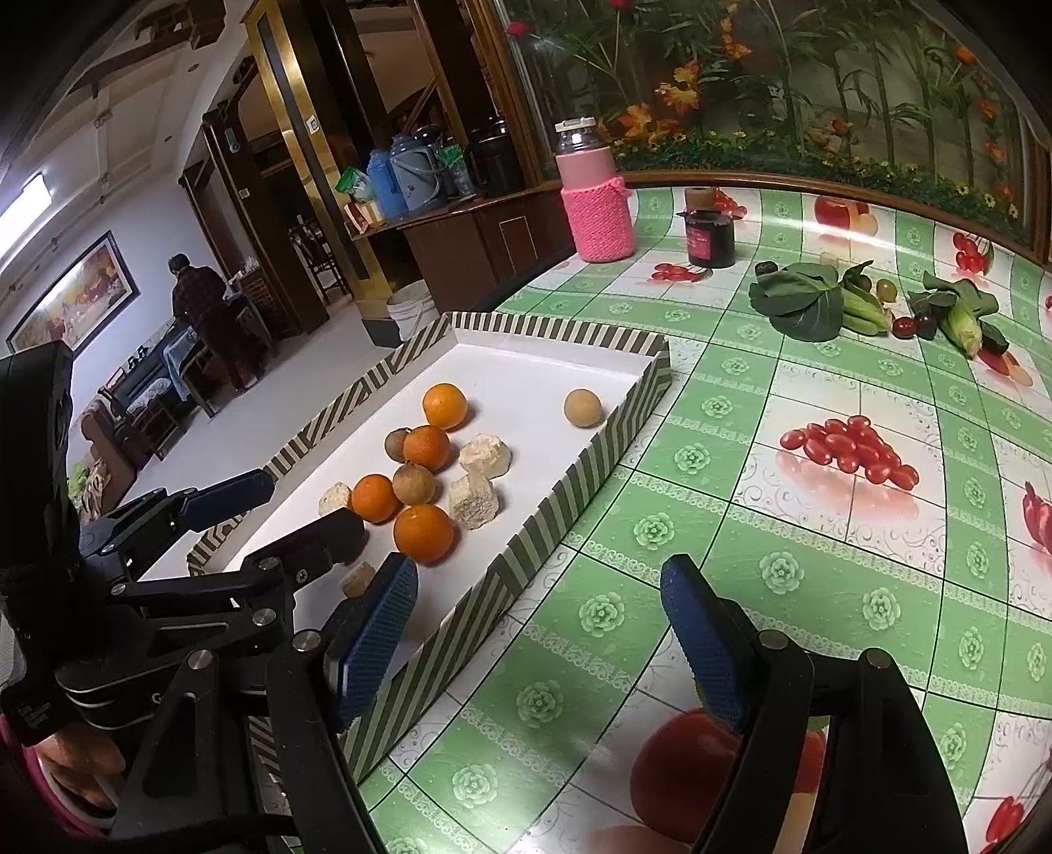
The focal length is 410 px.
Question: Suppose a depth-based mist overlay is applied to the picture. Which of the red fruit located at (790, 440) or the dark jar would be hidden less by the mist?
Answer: the red fruit

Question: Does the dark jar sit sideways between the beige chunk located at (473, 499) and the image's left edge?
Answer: no

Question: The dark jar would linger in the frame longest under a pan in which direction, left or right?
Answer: right

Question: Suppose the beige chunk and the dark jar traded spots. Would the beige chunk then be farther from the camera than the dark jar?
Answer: yes

